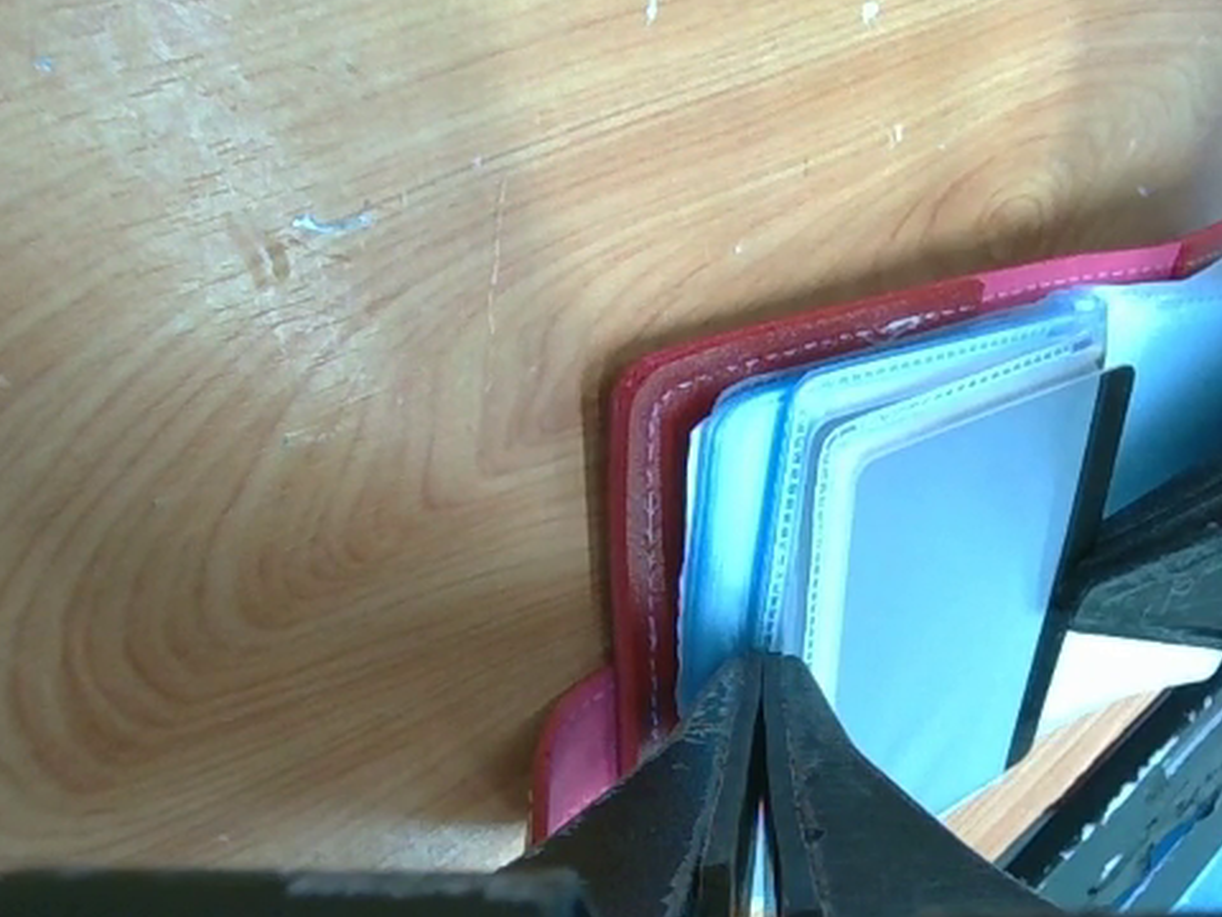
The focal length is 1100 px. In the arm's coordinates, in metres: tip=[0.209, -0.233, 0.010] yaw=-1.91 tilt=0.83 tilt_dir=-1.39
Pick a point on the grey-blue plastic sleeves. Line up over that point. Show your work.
Grey-blue plastic sleeves: at (739, 497)
Going straight down, the gripper lands at: (716, 650)
Offset right in the picture ≈ -0.007 m (measured parallel to the ground, though from here the point appears right of the landing spot)
Offset up in the picture ≈ 0.031 m
Picture right, in the arm's axes = (cos(yaw), sin(yaw)) = (cos(-1.91), sin(-1.91)) = (-0.333, -0.943)
Picture up, in the arm's axes = (-sin(yaw), cos(yaw)) = (0.943, -0.333)
Move = offset right × picture right + offset up × picture up = -0.007 × (-0.333, -0.943) + 0.031 × (0.943, -0.333) = (0.032, -0.004) m
Goal = tip + move = (0.209, -0.233) + (0.032, -0.004) = (0.241, -0.237) m
Distance to move = √(0.032² + (-0.004)²) = 0.032 m
Lined up before the move (within 0.02 m)? 0.032 ≥ 0.02, so no
